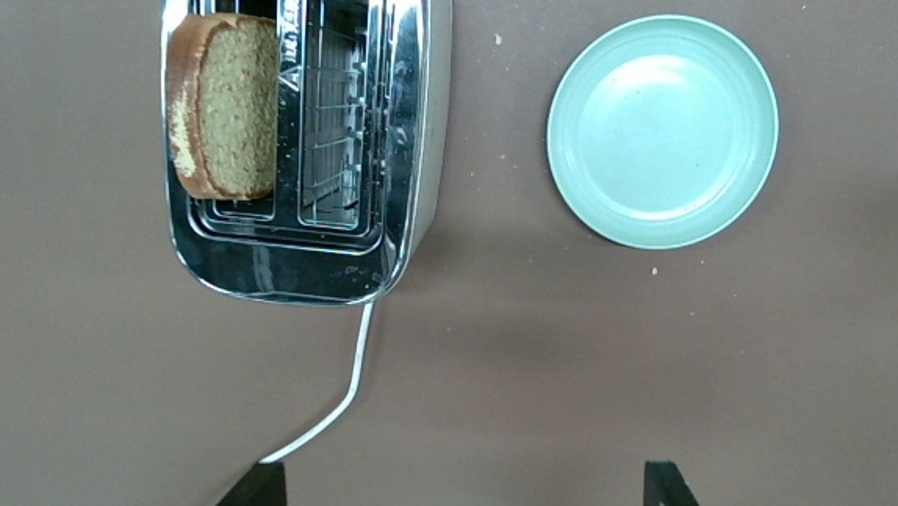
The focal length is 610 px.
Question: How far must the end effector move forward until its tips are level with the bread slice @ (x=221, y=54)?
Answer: 17.1 centimetres

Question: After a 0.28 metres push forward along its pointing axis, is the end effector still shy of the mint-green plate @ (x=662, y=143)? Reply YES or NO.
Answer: YES

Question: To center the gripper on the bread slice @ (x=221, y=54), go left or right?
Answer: Left

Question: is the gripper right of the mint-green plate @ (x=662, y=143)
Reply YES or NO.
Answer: NO

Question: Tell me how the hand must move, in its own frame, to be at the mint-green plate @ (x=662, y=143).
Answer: Right 14.9 centimetres, up 11.9 centimetres, forward 38.5 centimetres

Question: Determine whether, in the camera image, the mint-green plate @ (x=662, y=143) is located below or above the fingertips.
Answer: Above

